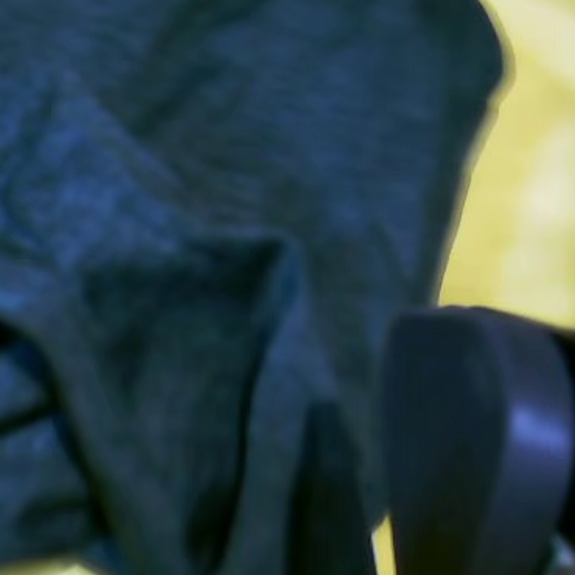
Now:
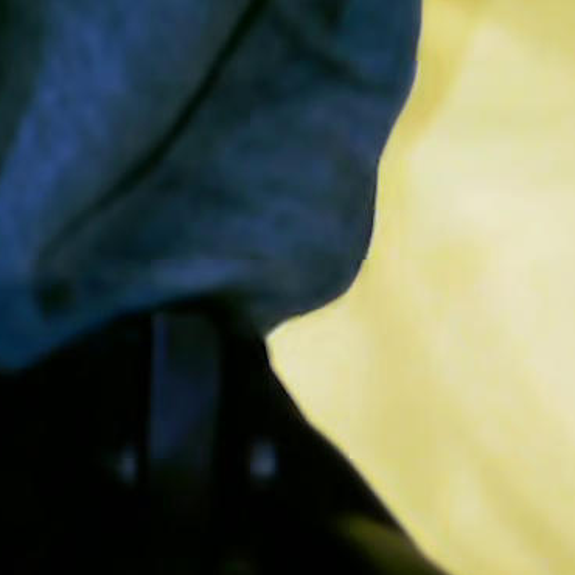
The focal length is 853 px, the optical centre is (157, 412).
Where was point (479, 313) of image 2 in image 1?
out of view
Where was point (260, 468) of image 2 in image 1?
on the gripper
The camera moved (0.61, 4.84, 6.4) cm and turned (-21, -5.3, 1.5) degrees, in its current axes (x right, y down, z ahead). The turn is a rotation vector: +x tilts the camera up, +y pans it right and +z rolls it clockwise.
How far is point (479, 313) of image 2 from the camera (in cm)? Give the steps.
Match in image 1: out of view, so can't triangulate
Depth ≈ 13.6 cm
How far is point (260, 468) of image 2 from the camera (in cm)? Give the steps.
Match in image 1: it moves with the camera, so can't triangulate
Depth ≈ 9.3 cm
